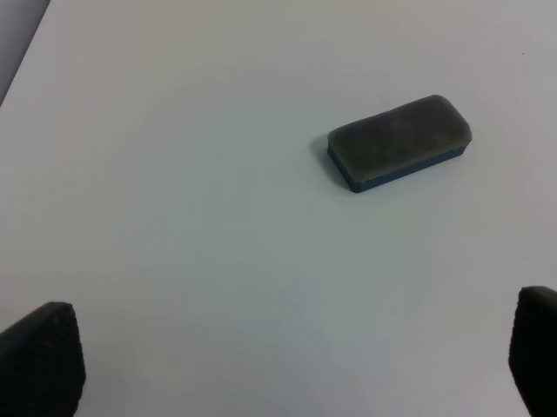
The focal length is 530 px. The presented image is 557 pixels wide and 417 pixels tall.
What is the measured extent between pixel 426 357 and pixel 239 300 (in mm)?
136

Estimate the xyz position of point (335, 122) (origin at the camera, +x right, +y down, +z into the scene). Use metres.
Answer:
(0.049, -0.078, 0.479)

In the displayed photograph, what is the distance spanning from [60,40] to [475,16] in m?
0.424

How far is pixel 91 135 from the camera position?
1.509 feet

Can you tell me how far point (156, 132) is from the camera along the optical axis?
1.525 ft

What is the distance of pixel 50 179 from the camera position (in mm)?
435

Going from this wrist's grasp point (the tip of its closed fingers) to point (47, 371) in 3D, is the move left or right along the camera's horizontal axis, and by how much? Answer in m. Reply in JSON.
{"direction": "left", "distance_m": 0.049}

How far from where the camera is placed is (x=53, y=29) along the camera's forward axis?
530 mm

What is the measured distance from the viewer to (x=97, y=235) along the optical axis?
16.08 inches

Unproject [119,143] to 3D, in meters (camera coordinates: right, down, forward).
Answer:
(-0.138, -0.057, 0.457)

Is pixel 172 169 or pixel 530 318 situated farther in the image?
pixel 172 169

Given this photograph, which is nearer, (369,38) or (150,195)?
(150,195)

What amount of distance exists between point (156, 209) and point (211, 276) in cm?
7.5

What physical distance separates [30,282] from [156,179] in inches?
4.80

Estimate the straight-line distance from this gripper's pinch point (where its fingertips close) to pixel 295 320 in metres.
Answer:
0.263

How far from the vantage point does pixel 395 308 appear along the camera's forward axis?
38.5 cm

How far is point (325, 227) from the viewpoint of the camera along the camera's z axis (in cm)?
42.0

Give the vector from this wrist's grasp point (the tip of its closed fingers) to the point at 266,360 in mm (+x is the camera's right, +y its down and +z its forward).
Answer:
(-13, 75, 241)

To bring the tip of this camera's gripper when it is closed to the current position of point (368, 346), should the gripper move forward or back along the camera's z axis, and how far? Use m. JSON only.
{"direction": "forward", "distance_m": 0.249}

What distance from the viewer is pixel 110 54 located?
0.513 meters

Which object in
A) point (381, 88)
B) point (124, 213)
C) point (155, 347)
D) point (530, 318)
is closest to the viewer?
point (530, 318)

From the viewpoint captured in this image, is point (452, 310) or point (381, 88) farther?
point (381, 88)

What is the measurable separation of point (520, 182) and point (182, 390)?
317 mm

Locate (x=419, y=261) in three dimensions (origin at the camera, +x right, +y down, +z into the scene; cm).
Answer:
(10.5, 4.0, 40.6)

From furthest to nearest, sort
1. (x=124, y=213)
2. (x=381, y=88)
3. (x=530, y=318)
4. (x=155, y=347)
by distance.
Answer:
(x=381, y=88)
(x=124, y=213)
(x=155, y=347)
(x=530, y=318)

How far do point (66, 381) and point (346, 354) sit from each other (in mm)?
276

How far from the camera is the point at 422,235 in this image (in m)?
0.419
